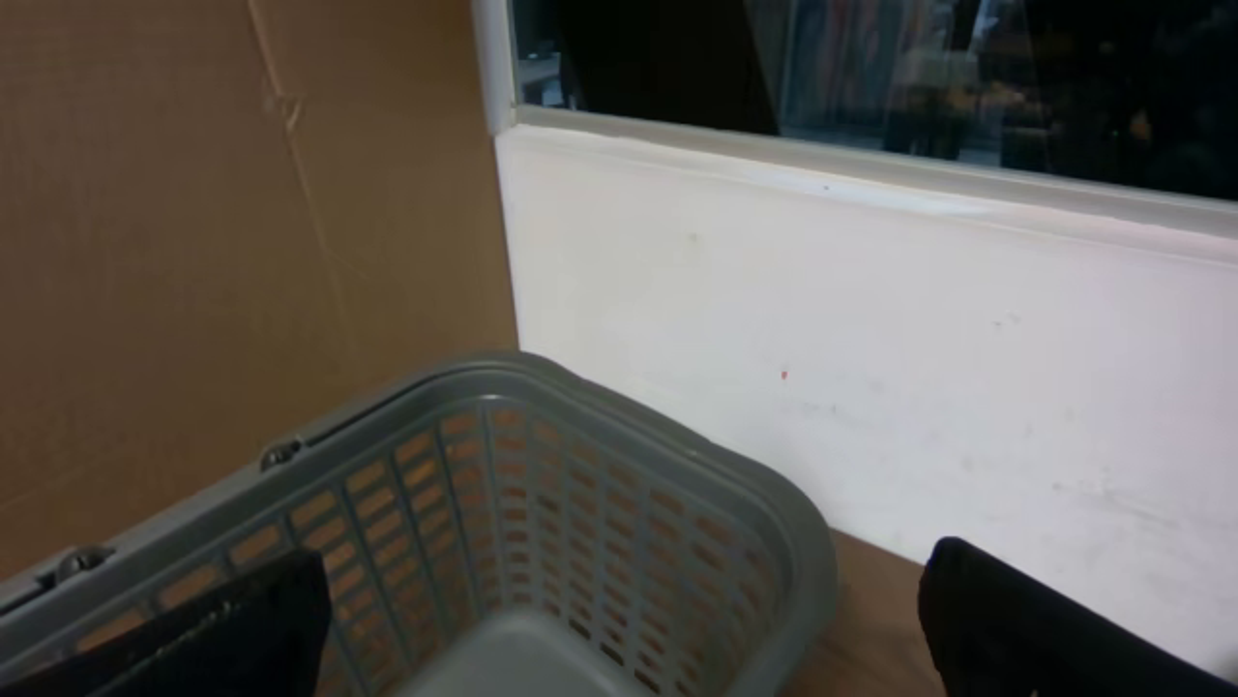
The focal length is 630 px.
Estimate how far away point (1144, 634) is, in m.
0.534
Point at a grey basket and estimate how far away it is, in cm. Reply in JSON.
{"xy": [496, 492], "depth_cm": 48.1}
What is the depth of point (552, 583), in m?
0.506
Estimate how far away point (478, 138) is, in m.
0.653
